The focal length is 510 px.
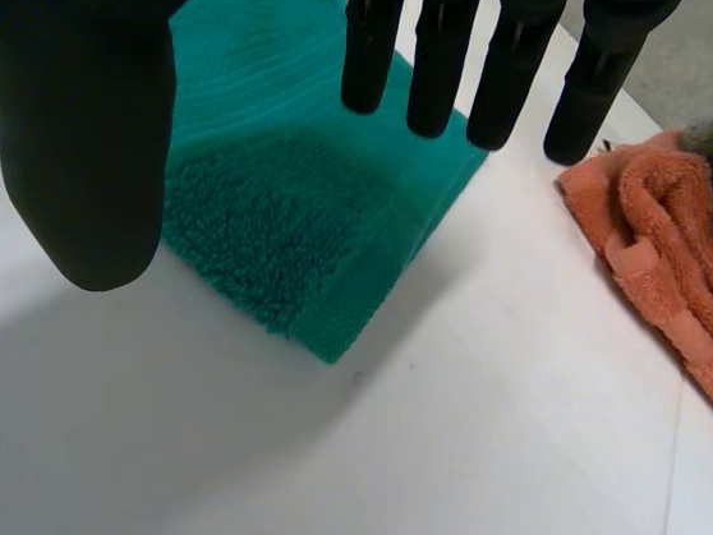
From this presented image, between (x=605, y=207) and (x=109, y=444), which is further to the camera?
(x=605, y=207)

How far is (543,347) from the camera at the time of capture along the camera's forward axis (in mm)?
226

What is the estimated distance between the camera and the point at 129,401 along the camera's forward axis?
126mm

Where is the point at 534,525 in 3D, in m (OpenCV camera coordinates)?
(0.061, 0.088, 0.172)

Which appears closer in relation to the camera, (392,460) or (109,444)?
(109,444)

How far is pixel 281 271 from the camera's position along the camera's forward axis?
0.172 m

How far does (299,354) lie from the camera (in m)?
0.159

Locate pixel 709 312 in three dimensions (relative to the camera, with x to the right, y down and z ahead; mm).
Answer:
(187, 24, 262)

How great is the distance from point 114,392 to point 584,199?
0.276 metres

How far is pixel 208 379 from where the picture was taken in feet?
0.456

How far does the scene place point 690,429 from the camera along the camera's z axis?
25.6cm

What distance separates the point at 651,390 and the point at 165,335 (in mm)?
238

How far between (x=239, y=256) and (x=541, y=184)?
21.8cm

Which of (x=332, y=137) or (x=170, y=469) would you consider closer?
(x=170, y=469)

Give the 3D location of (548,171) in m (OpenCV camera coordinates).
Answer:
(0.127, -0.063, 0.329)

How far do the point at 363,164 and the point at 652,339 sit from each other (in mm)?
195

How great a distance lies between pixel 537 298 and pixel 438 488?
11.8cm

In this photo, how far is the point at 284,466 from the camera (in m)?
0.138

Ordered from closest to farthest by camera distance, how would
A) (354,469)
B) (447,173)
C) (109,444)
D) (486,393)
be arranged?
1. (109,444)
2. (354,469)
3. (486,393)
4. (447,173)

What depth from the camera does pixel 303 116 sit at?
222 mm

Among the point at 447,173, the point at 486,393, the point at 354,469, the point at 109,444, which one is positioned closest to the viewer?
the point at 109,444

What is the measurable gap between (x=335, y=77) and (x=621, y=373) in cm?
20.5

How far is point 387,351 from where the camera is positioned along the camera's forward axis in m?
0.178
